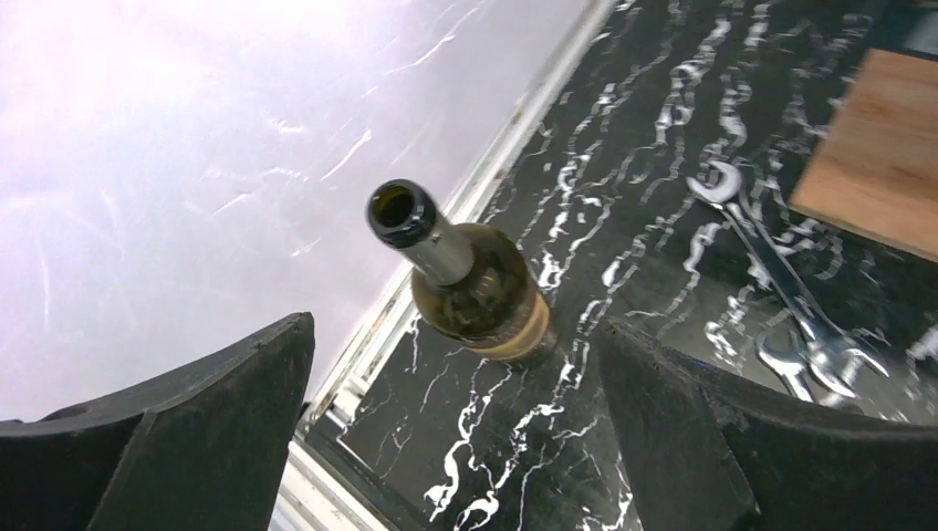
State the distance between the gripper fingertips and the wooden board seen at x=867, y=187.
43 cm
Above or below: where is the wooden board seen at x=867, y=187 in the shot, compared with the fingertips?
above
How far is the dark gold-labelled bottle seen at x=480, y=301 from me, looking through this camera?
27 cm
